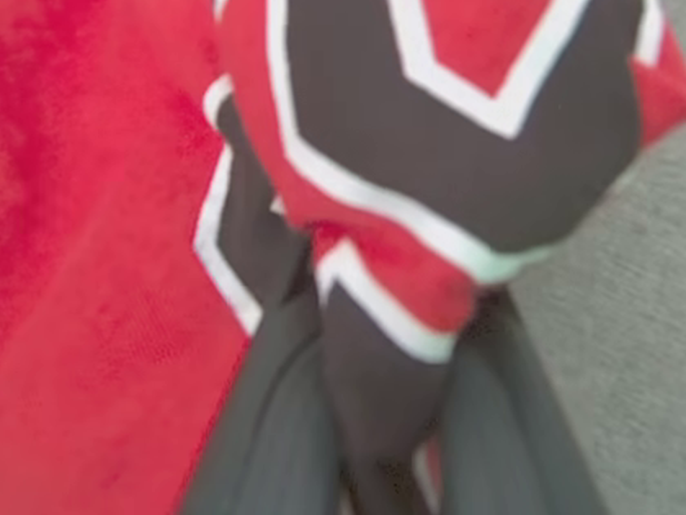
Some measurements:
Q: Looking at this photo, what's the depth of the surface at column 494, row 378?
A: approximately 71 millimeters
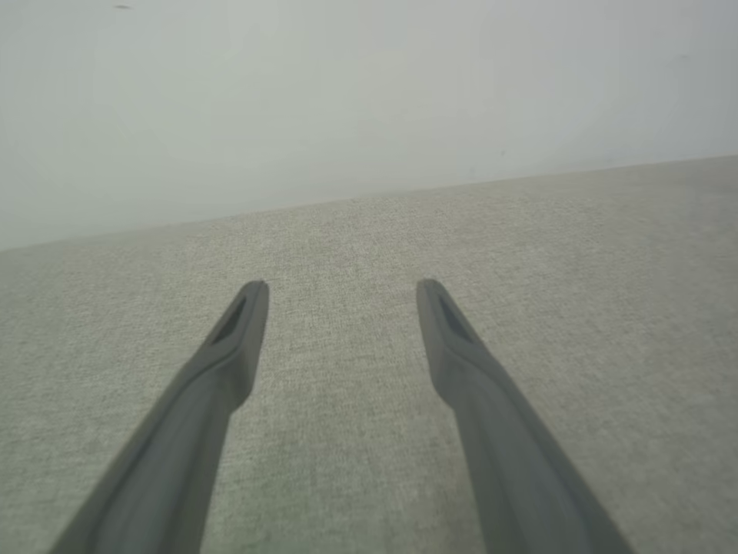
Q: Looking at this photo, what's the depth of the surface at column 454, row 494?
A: approximately 119 millimeters
